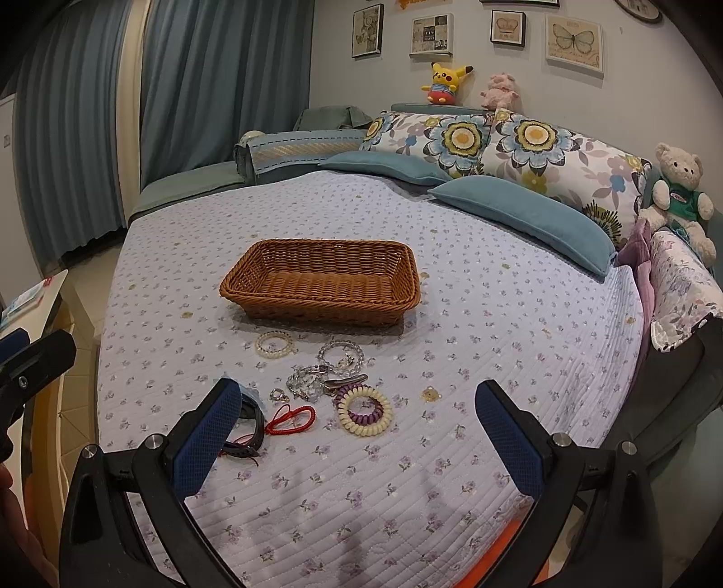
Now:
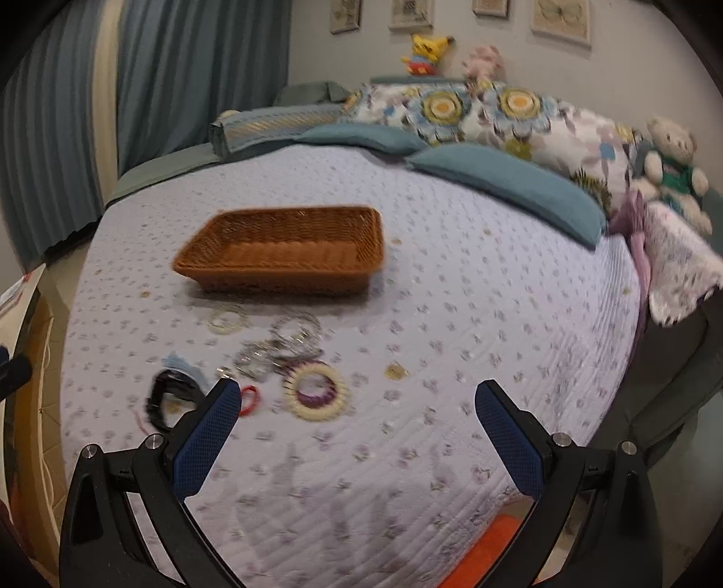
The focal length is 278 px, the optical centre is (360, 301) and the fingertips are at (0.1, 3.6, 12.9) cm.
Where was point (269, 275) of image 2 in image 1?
[314, 306]
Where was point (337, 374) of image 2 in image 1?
[382, 396]
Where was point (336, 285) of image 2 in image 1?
[375, 317]
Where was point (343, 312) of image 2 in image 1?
[381, 342]
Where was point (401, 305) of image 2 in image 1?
[432, 336]
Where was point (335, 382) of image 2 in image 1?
[381, 403]
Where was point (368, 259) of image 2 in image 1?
[403, 293]
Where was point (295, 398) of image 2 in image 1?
[347, 417]
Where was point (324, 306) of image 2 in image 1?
[364, 336]
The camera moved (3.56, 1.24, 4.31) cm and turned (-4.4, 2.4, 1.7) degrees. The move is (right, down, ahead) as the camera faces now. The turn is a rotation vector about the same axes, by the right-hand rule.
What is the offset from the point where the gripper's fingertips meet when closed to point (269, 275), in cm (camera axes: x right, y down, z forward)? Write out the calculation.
Match in image 1: (314, 306)
Lens distortion: too large to triangulate
Estimated depth ≈ 30.5 cm
Right of the camera ≈ -10.4 cm
Down from the camera ≈ -3.0 cm
From the fingertips = (right, down, depth) - fingertips = (-10.4, -3.0, 30.5) - (0.1, 3.6, 12.9) = (-10.5, -6.6, 17.6) cm
Between the fingers? no
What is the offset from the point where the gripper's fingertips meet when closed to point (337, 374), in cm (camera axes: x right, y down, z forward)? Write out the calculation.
Match in image 1: (382, 396)
Lens distortion: small
Without the rotation = (382, 396) rotated by (4.4, -2.4, -1.7) degrees = (372, 372)
Parallax in x = 372 - 337 = 35 px
Pixels from centre = 372 - 360 = 12 px
Depth = (focal length * move right - pixels from centre * move ahead) / parallax = (278 * 3.56 - 12 * 4.31) / 35 = (989.68 - 51.72) / 35 = 937.96 / 35 = 26.8 cm
Right of the camera ≈ -2.2 cm
Down from the camera ≈ 7.2 cm
From the fingertips = (right, down, depth) - fingertips = (-2.2, 7.2, 26.8) - (0.1, 3.6, 12.9) = (-2.3, 3.6, 13.9) cm
Between the fingers? no
